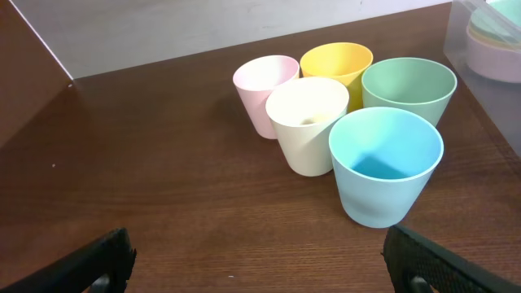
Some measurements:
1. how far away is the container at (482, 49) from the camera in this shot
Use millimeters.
Approximately 299 millimeters.
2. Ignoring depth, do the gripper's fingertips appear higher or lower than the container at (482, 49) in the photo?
The gripper's fingertips are lower in the photo.
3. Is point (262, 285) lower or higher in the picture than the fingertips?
Point (262, 285) is lower in the picture.
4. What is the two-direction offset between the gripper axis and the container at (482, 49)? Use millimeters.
The gripper should go 251 millimeters to the right and 41 millimeters up.
